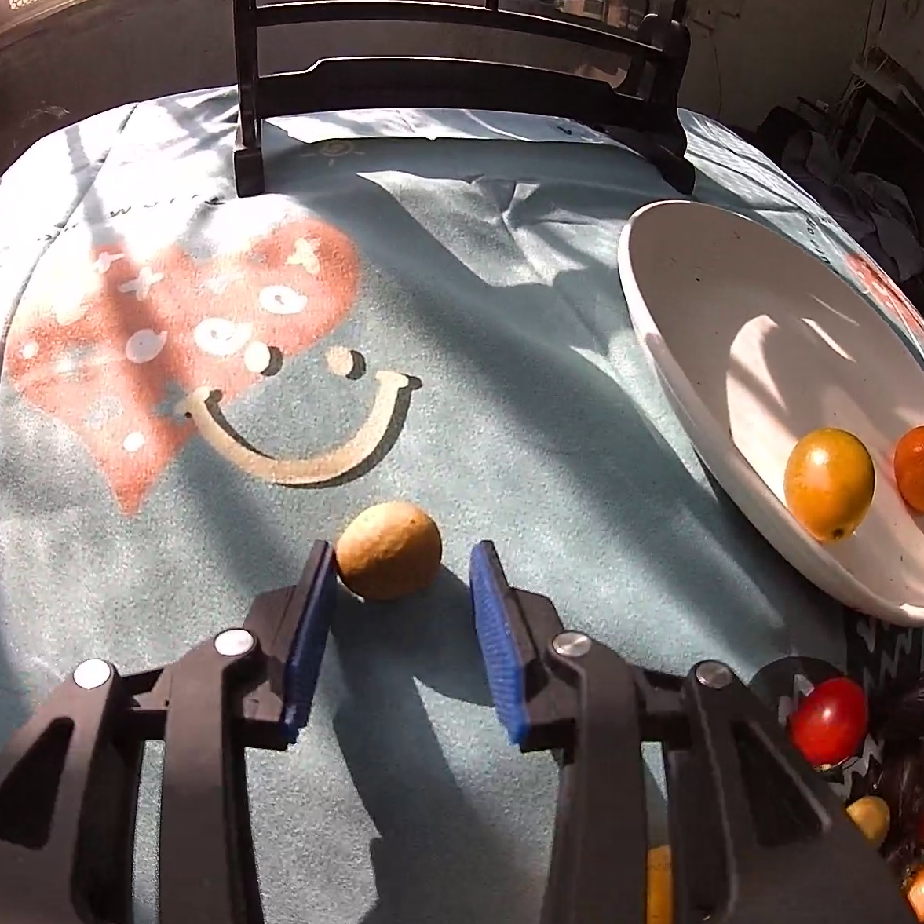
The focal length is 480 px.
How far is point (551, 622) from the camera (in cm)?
8.6
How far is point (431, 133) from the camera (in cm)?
32.8
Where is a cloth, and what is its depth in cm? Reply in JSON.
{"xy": [19, 503], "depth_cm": 11.9}
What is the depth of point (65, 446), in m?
0.133
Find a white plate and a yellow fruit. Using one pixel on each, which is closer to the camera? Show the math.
White plate: pixel (765, 351), depth ≈ 19.3 cm
Yellow fruit: pixel (390, 549), depth ≈ 11.2 cm
Compare the depths: 11.2 < 19.3
Closer: yellow fruit
